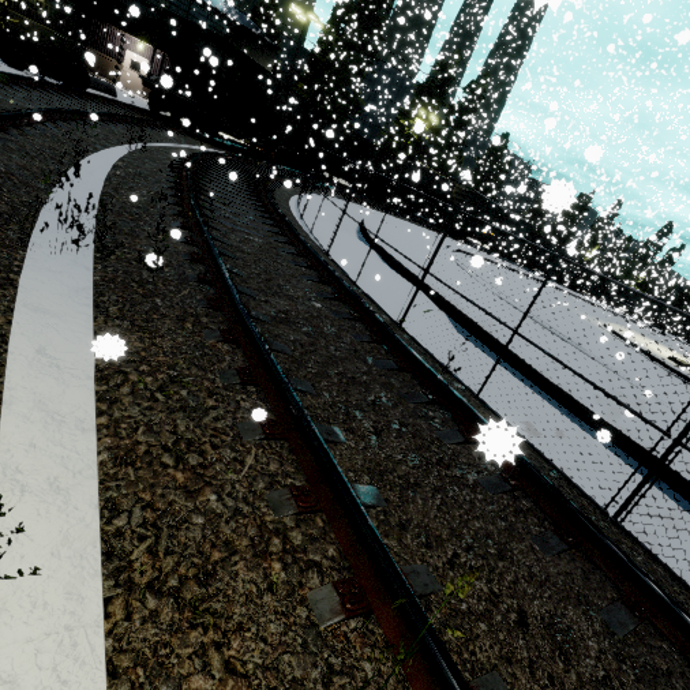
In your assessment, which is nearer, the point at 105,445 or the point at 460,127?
the point at 105,445

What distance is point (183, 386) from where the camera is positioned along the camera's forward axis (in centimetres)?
330

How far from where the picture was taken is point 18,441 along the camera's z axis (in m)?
2.46

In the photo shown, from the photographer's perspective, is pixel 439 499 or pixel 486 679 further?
pixel 439 499

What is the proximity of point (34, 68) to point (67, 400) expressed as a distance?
13.9 meters

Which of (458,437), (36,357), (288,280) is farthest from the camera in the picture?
(288,280)

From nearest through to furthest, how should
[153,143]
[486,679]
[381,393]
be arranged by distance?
1. [486,679]
2. [381,393]
3. [153,143]

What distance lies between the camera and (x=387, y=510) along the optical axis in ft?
9.39

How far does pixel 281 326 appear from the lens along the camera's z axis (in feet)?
16.3

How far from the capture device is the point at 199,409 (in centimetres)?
311

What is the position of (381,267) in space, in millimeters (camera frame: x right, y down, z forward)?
(1025, -2102, 11928)

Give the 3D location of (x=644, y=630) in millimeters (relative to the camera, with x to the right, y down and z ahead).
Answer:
(2013, 1920, 2738)

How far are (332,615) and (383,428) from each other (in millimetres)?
1926

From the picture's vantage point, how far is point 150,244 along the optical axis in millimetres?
5741

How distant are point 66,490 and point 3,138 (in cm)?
735

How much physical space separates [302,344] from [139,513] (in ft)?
8.85

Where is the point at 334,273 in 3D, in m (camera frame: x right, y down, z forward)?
(-0.15, -1.19, 7.33)

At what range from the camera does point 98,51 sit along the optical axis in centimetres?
3351

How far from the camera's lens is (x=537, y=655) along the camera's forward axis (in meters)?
2.27

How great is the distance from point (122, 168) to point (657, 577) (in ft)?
35.5

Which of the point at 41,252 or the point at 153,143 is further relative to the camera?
the point at 153,143

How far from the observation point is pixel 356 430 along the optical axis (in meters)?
3.63

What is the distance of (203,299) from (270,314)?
79 cm
